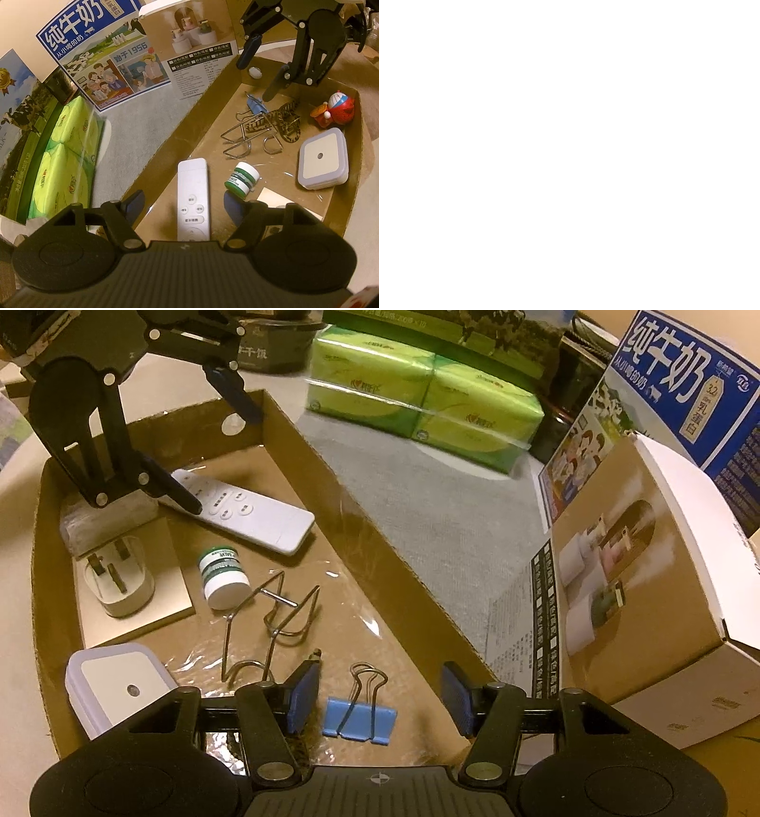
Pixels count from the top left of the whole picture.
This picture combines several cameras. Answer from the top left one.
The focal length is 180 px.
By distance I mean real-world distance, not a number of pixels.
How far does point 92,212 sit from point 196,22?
0.27 m

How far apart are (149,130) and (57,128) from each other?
192 mm

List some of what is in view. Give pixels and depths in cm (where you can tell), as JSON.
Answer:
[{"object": "white remote", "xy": [193, 197], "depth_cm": 20.5}, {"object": "square white night light", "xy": [322, 157], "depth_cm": 15.2}, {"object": "cardboard tray", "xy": [213, 99], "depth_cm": 25.2}, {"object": "small green jar", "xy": [242, 179], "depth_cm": 18.8}, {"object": "bent wire puzzle", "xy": [255, 135]}]

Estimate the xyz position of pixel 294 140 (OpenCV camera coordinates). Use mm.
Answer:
(154, -13, 215)

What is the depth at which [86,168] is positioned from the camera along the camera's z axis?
292mm

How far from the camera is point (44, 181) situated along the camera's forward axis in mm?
211

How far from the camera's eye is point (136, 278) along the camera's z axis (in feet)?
0.14

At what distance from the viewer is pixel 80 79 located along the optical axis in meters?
0.34

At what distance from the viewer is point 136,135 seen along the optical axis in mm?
331

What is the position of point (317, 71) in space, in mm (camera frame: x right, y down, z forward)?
(129, -77, 123)

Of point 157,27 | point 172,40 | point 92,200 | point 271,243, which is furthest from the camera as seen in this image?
point 92,200

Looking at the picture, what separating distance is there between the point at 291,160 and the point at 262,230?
0.579ft

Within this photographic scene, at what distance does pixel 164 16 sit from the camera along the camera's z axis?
7.92 inches

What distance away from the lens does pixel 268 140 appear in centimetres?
23.2

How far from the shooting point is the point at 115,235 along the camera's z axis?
0.06m

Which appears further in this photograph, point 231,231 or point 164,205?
point 164,205

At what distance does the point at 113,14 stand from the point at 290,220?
1.237ft

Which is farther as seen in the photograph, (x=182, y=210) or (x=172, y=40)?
(x=172, y=40)
